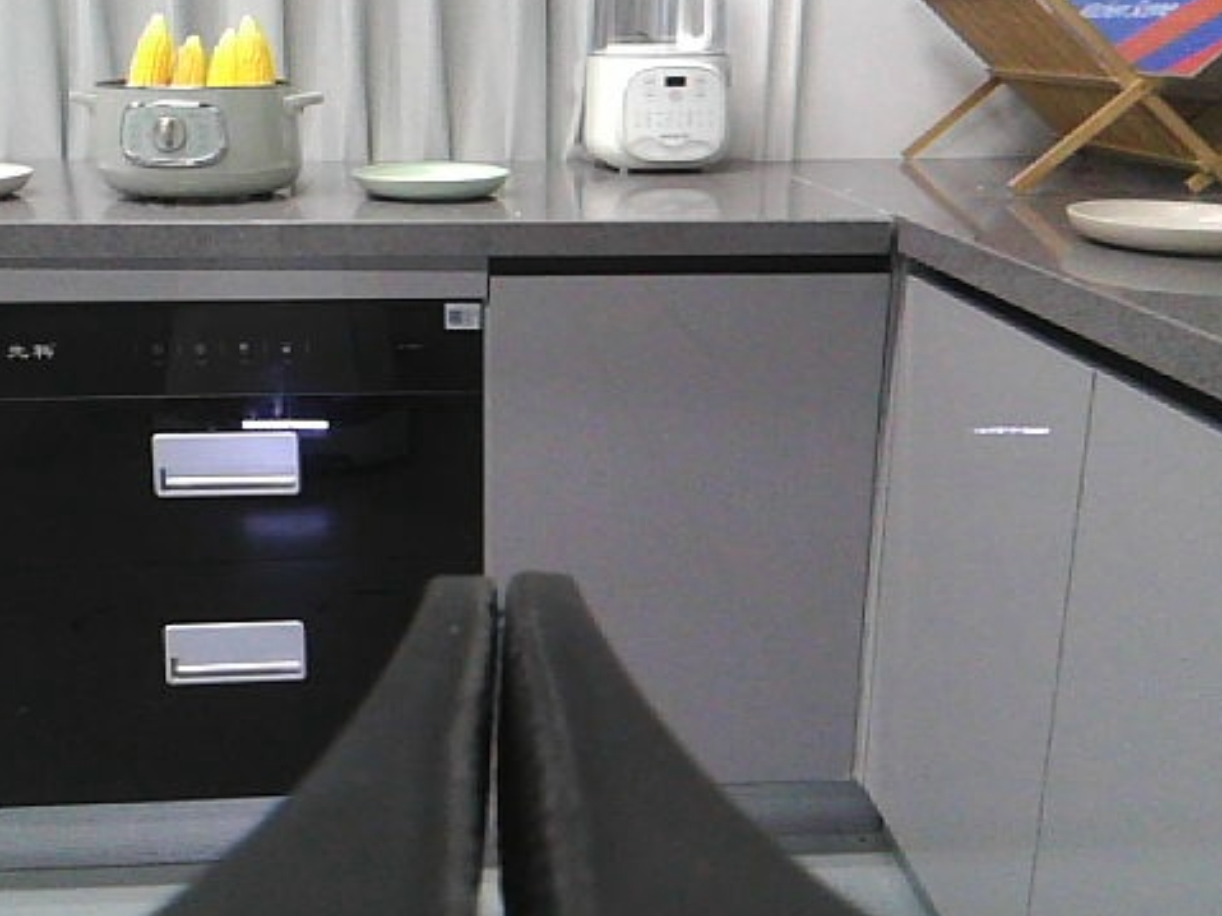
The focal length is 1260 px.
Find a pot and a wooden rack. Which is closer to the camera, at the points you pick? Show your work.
Pot: pixel (161, 139), depth ≈ 143.1 cm
Wooden rack: pixel (1034, 47), depth ≈ 168.5 cm
Comparison: 143.1 < 168.5
Closer to the camera: pot
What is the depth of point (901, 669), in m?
1.435
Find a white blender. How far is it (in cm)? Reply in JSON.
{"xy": [654, 67], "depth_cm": 176.3}
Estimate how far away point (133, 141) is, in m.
1.444
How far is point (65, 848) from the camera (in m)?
1.568
